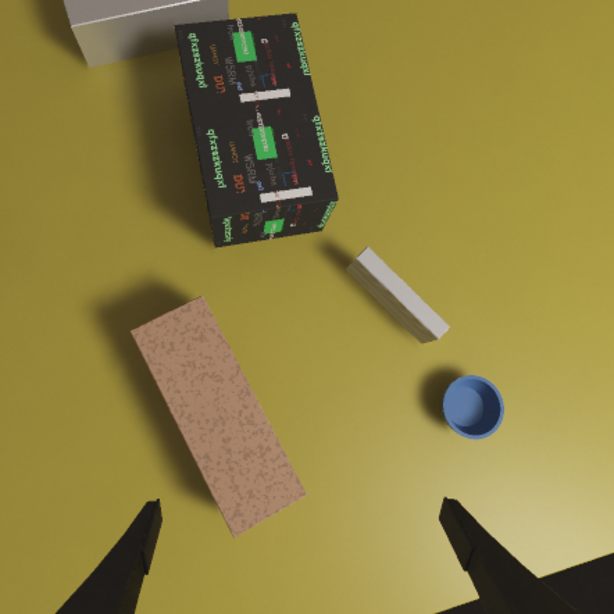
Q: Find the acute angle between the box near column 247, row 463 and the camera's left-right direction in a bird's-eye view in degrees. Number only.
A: 61
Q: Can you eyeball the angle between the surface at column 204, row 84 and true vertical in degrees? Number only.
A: 90
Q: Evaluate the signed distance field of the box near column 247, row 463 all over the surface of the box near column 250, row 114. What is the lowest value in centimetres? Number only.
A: 6.1
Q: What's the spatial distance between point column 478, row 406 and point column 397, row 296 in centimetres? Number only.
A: 14.0
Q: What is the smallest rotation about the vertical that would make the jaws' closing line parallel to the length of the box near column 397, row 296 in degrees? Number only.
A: 45
